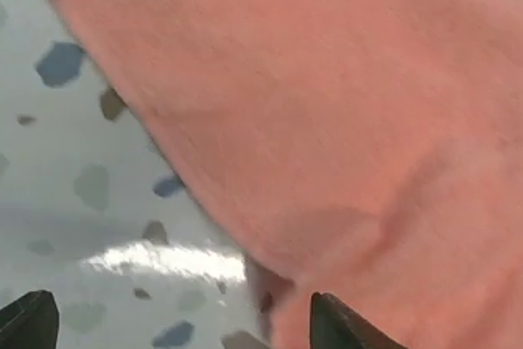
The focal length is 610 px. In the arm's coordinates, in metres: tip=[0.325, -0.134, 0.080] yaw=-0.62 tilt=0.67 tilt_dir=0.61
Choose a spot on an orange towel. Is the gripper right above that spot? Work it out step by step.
Orange towel: pixel (308, 2)
Where the gripper would land: (138, 237)
Gap right in the image ~ 0.060 m
Gap up in the image ~ 0.080 m
Image right, in the arm's axes = (cos(yaw), sin(yaw)) = (cos(-0.62), sin(-0.62)) = (0.814, -0.581)
Image up, in the arm's axes = (-sin(yaw), cos(yaw)) = (0.581, 0.814)
Move = gap right * image right + gap up * image up = 0.060 * (0.814, -0.581) + 0.080 * (0.581, 0.814) = (0.095, 0.030) m
Goal = tip + move = (0.325, -0.134) + (0.095, 0.030) = (0.420, -0.104) m
Distance to move = sqrt(0.095**2 + 0.030**2) = 0.100 m
Lined up (within 0.02 m)? 0.100 >= 0.02, so no
